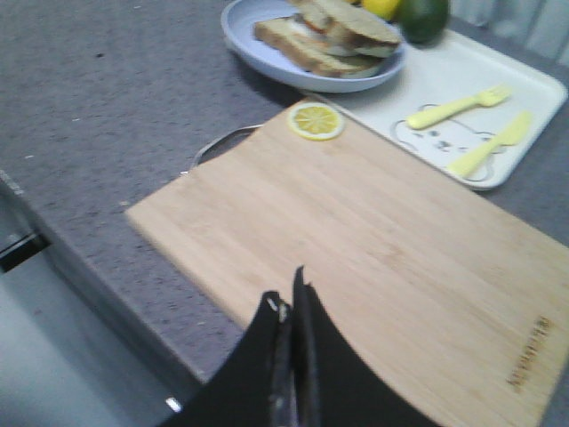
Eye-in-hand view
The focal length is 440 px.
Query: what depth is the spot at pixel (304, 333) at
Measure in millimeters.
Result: 89
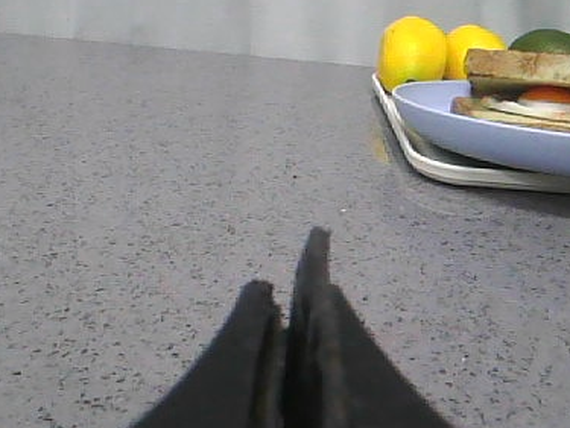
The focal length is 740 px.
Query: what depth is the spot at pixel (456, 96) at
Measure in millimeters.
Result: 562
